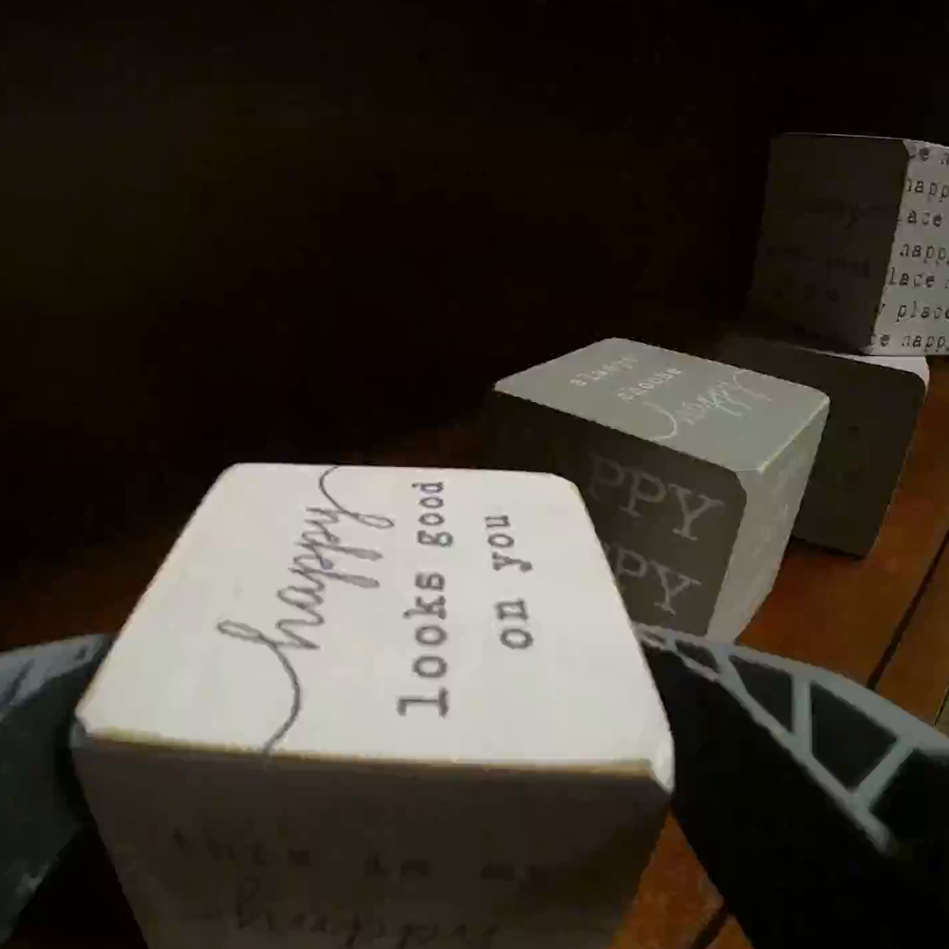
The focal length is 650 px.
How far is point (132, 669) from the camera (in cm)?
8.2
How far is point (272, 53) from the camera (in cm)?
27.9
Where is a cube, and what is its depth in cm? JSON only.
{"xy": [375, 741], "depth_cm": 7.4}
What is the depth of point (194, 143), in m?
0.273
